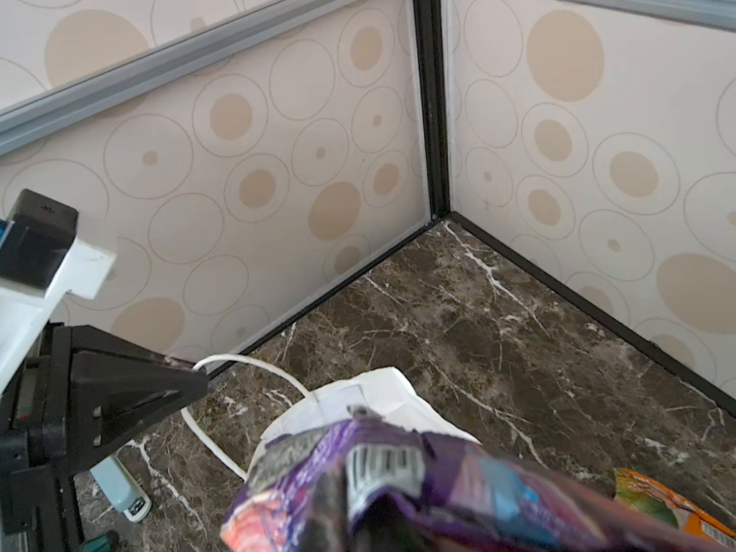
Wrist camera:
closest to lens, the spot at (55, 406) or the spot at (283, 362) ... The spot at (55, 406).
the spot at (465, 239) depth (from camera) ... 83.3 cm.
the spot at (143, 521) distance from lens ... 60.5 cm.
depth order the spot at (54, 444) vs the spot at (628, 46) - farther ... The spot at (628, 46).
